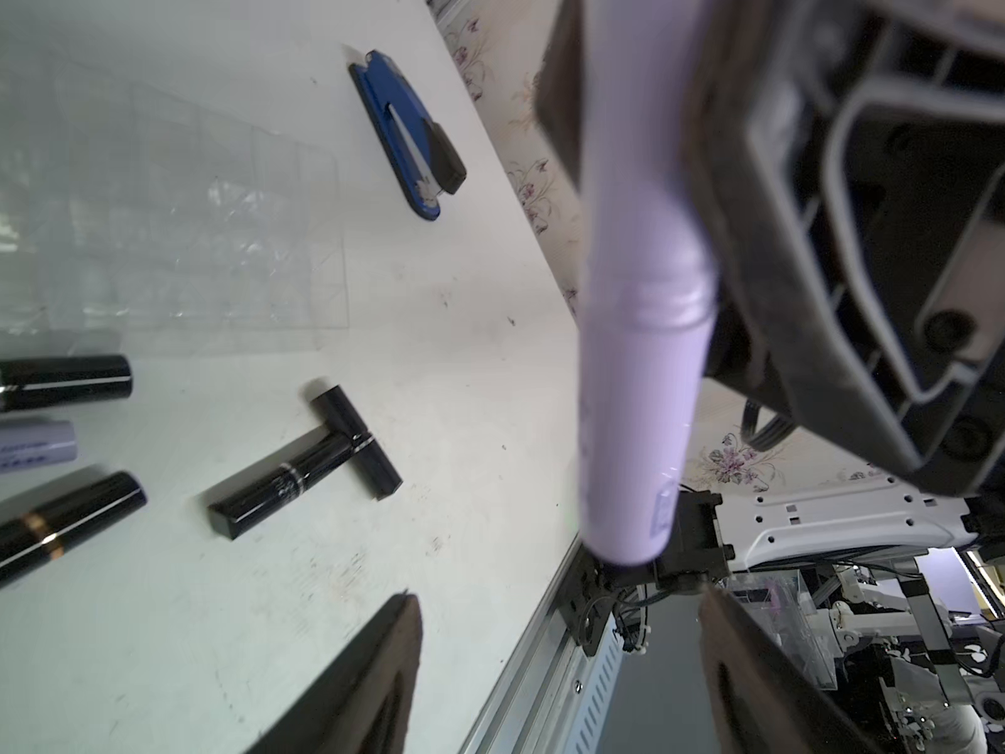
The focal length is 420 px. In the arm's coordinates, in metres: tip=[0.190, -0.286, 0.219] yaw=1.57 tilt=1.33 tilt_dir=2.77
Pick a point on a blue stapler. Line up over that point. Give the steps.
Blue stapler: pixel (423, 155)
Where the gripper would land: (178, 666)
Gap right in the picture ≈ 0.005 m
Gap up in the picture ≈ 0.400 m
Picture right, in the arm's axes = (cos(yaw), sin(yaw)) = (cos(1.57), sin(1.57)) = (0.001, 1.000)
Picture up, in the arm's axes = (-sin(yaw), cos(yaw)) = (-1.000, 0.001)
Move = gap right × picture right + gap up × picture up = 0.005 × (0.001, 1.000) + 0.400 × (-1.000, 0.001) = (-0.400, 0.005) m
Goal = tip + move = (0.190, -0.286) + (-0.400, 0.005) = (-0.210, -0.281) m
Distance to move = √((-0.400)² + 0.005²) = 0.400 m
Lined up already (within 0.02 m)? 0.400 ≥ 0.02, so no
